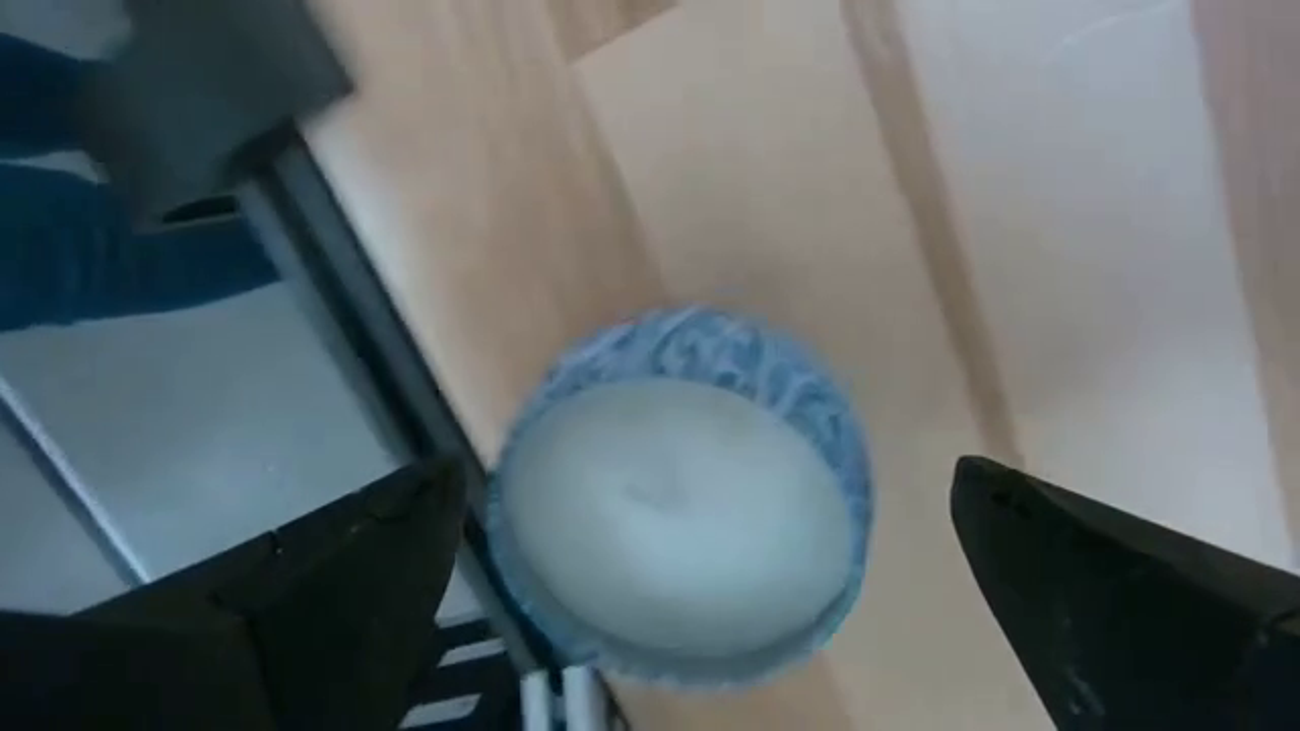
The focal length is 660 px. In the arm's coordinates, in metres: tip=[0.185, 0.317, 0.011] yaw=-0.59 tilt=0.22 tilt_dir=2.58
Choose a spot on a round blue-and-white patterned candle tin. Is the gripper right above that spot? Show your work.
Round blue-and-white patterned candle tin: pixel (679, 500)
Going straight down, the gripper lands at: (714, 481)
Gap right in the image ≈ -0.003 m
Gap up in the image ≈ 0.005 m (measured in the arm's xy plane; from this camera angle, the point appears below the landing spot)
Image right, in the arm's axes = (cos(yaw), sin(yaw)) = (cos(-0.59), sin(-0.59)) = (0.831, -0.556)
Image up, in the arm's axes = (-sin(yaw), cos(yaw)) = (0.556, 0.831)
Move = gap right × image right + gap up × image up = -0.003 × (0.831, -0.556) + 0.005 × (0.556, 0.831) = (0.000, 0.006) m
Goal = tip + move = (0.185, 0.317) + (0.000, 0.006) = (0.185, 0.323) m
Distance to move = √(0.000² + 0.006²) = 0.006 m
Lined up (within 0.02 m)? 0.006 < 0.02, so yes
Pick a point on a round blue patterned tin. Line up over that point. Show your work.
Round blue patterned tin: pixel (701, 346)
Going straight down, the gripper lands at: (714, 481)
Gap right in the image ≈ -0.001 m
Gap up in the image ≈ 0.027 m
Image right, in the arm's axes = (cos(yaw), sin(yaw)) = (cos(-0.59), sin(-0.59)) = (0.831, -0.556)
Image up, in the arm's axes = (-sin(yaw), cos(yaw)) = (0.556, 0.831)
Move = gap right × image right + gap up × image up = -0.001 × (0.831, -0.556) + 0.027 × (0.556, 0.831) = (0.014, 0.023) m
Goal = tip + move = (0.185, 0.317) + (0.014, 0.023) = (0.199, 0.340) m
Distance to move = √(0.014² + 0.023²) = 0.027 m
Lined up already (within 0.02 m)? 0.027 ≥ 0.02, so no
